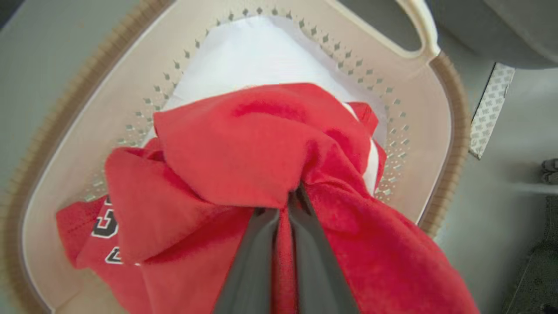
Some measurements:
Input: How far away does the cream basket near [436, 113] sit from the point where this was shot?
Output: around 0.147 meters
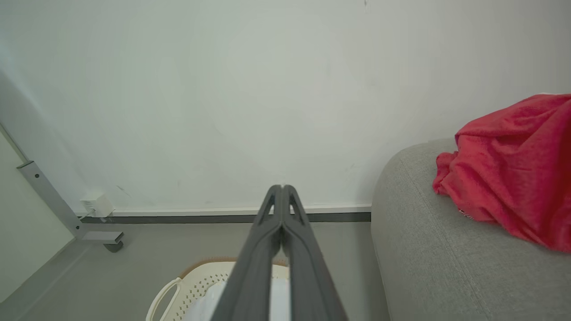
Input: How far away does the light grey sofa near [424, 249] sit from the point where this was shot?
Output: around 0.272 meters
